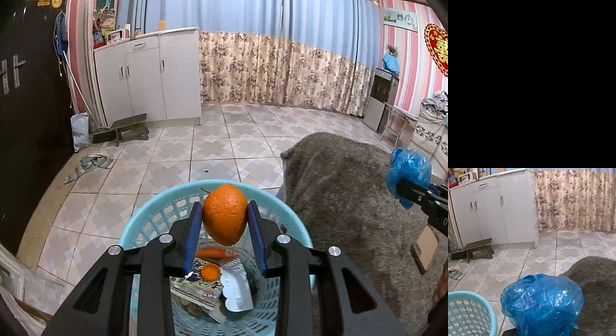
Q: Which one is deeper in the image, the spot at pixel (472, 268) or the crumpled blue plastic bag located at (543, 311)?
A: spot at pixel (472, 268)
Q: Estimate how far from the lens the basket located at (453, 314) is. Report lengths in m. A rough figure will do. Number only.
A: 0.34
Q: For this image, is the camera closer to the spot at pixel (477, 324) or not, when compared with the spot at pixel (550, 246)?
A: yes
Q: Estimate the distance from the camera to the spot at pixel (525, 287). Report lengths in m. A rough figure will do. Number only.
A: 0.10
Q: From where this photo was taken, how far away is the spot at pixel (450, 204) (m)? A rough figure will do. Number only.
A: 1.58
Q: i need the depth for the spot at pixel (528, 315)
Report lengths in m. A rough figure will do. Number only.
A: 0.08
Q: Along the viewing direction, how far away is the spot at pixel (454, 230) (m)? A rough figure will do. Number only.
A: 1.71
